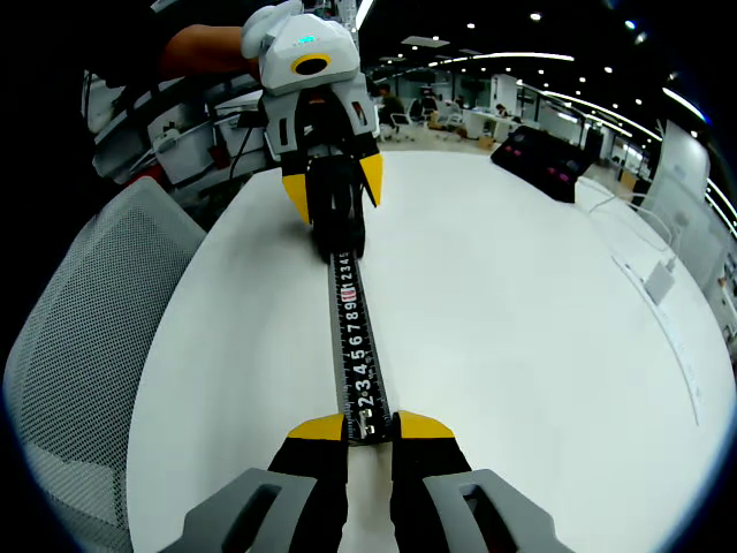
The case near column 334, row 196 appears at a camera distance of 18.6 centimeters.
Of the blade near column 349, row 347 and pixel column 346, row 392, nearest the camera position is pixel column 346, row 392.
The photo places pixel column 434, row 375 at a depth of 14.0 centimeters.
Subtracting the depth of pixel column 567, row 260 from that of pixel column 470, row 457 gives -10.6 centimeters.
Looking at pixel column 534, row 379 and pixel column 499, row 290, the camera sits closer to pixel column 534, row 379.
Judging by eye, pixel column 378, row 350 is 15.4 centimeters from the camera.
